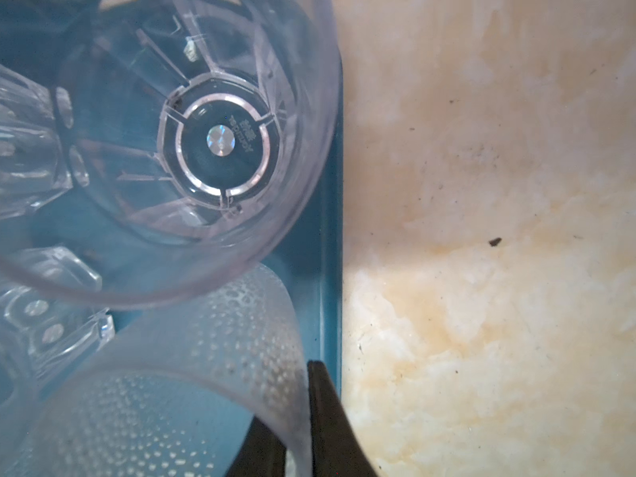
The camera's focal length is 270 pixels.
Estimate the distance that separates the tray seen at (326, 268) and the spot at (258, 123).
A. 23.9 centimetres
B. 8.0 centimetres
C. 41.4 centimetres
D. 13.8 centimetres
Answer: B. 8.0 centimetres
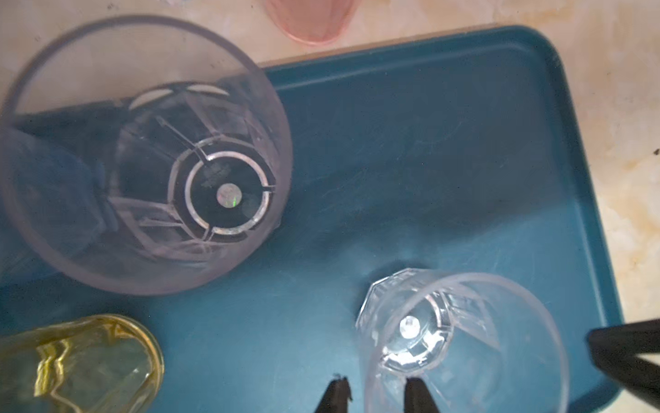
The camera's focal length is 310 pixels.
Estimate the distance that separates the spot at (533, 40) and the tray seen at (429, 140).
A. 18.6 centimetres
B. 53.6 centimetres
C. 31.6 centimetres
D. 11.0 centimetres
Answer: D. 11.0 centimetres
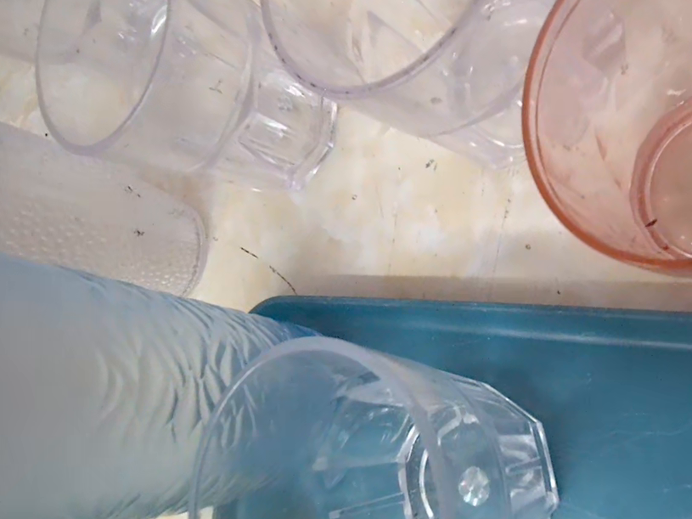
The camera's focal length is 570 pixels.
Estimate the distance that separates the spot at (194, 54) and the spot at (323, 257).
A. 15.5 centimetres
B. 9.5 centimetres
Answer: B. 9.5 centimetres
